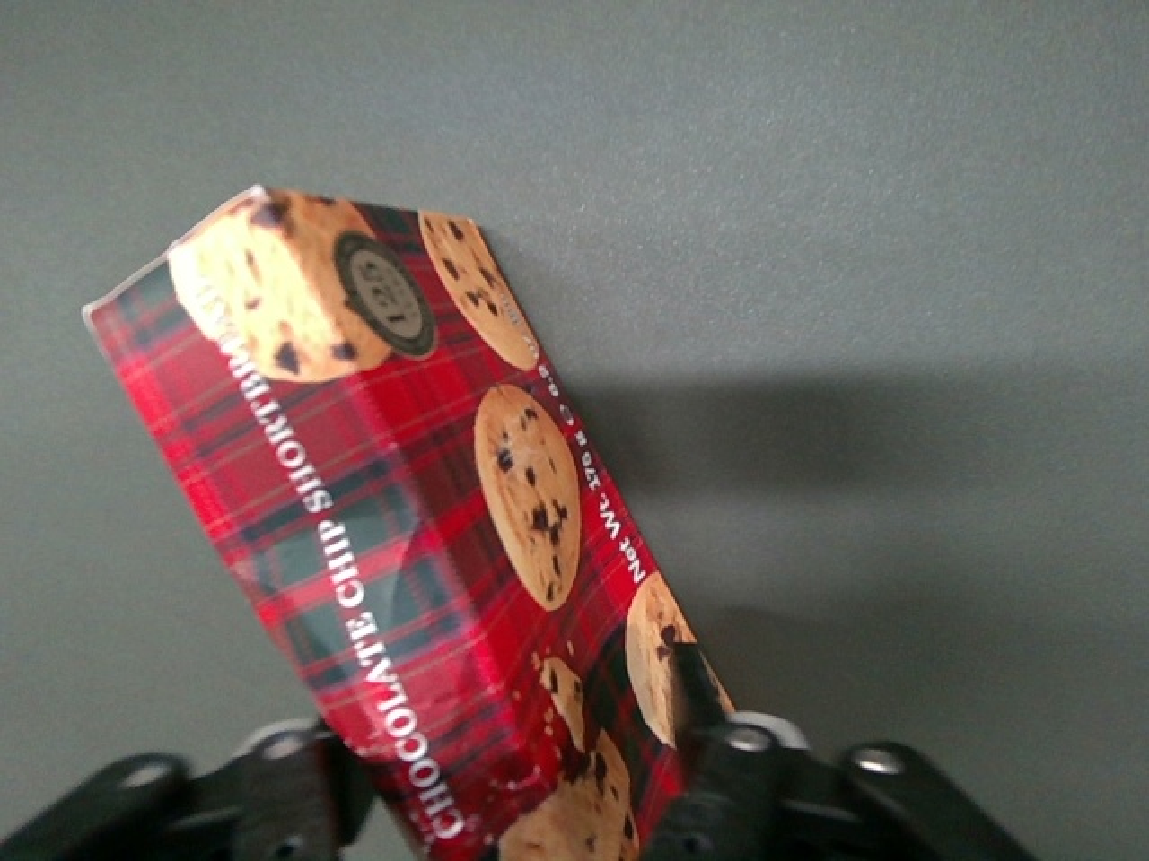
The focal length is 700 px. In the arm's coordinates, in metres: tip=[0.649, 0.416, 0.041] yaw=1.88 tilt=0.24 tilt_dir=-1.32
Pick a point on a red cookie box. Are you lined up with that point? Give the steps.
Red cookie box: pixel (422, 574)
Where the gripper would land: (527, 662)
Error right in the picture ≈ 0.001 m
Error up in the picture ≈ 0.040 m
Picture right, in the arm's axes = (cos(yaw), sin(yaw)) = (cos(1.88), sin(1.88)) = (-0.304, 0.953)
Picture up, in the arm's axes = (-sin(yaw), cos(yaw)) = (-0.953, -0.304)
Move = error right × picture right + error up × picture up = 0.001 × (-0.304, 0.953) + 0.040 × (-0.953, -0.304) = (-0.038, -0.011) m
Goal = tip + move = (0.649, 0.416) + (-0.038, -0.011) = (0.611, 0.405) m
Length of the move = √((-0.038)² + (-0.011)²) = 0.040 m
Lined up (within 0.02 m)? 0.040 ≥ 0.02, so no
